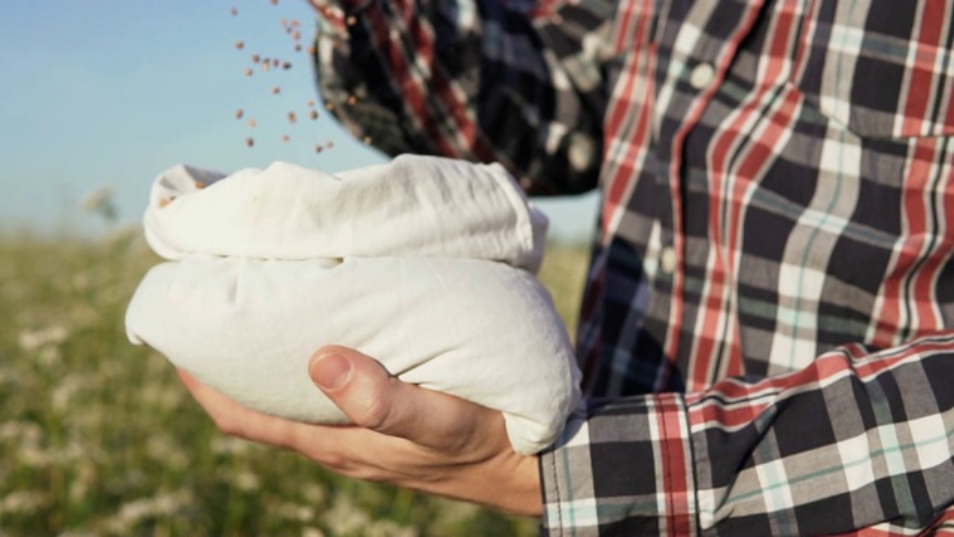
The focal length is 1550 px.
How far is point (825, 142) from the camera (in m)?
0.852
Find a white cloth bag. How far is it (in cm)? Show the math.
Pixel: (355, 285)
Edge pixels: (154, 249), (556, 316)
Span in pixels = √((556 − 154)² + (316 − 249)²) = 408 px
Real span ≈ 19.5 cm
Distance from the camera = focal length × real span / span in pixels = 1550 × 19.5 / 408 = 74.1 cm
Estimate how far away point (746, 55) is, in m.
0.909
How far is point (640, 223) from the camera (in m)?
0.961
